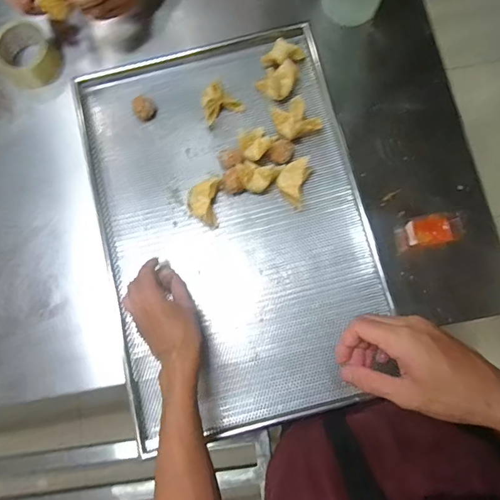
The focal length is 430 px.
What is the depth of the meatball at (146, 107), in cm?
70.8
